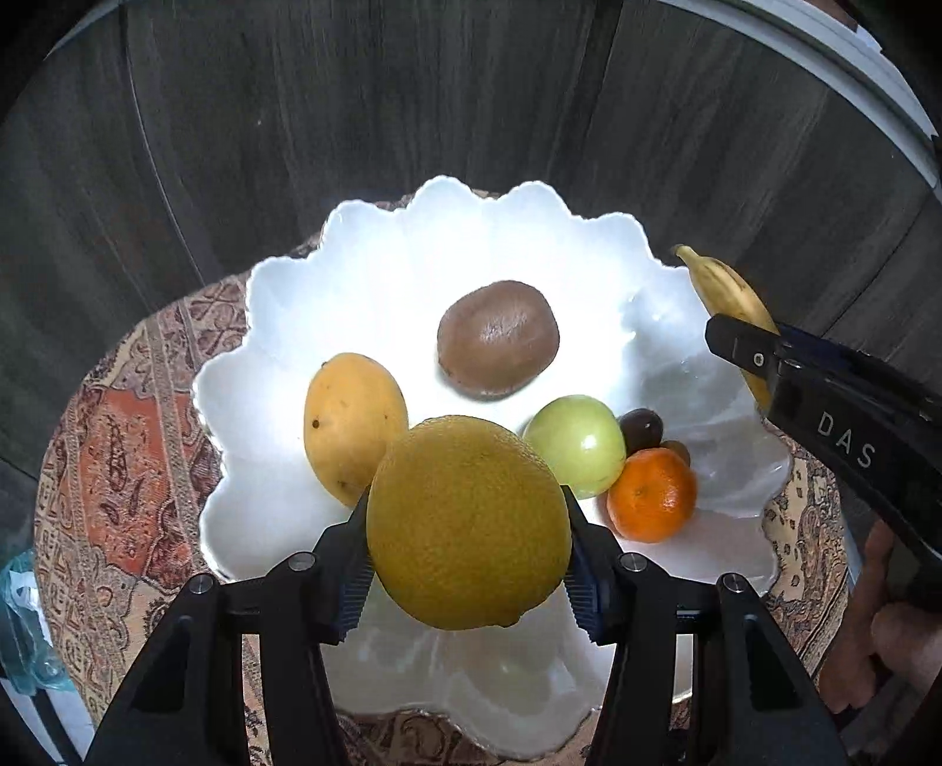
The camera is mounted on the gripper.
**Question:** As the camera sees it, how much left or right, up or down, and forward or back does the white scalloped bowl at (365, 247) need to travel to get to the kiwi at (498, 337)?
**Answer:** 0.071 m to the right, 0.058 m down and 0.023 m back

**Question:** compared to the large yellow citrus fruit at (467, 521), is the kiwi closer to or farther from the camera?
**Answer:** farther

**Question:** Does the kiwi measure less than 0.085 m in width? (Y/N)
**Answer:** Y

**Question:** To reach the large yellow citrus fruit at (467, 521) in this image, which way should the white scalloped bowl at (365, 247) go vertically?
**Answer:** down

